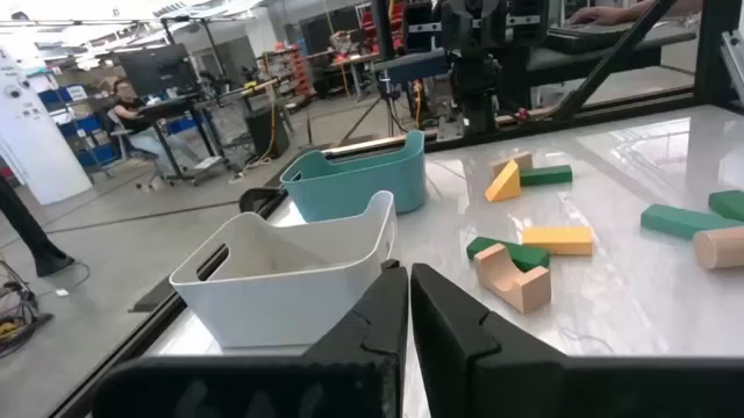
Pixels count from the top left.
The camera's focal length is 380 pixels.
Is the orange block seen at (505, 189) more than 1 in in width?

Yep

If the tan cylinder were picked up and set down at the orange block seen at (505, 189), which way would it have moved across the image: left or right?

Left

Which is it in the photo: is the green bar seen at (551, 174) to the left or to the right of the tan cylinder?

Left

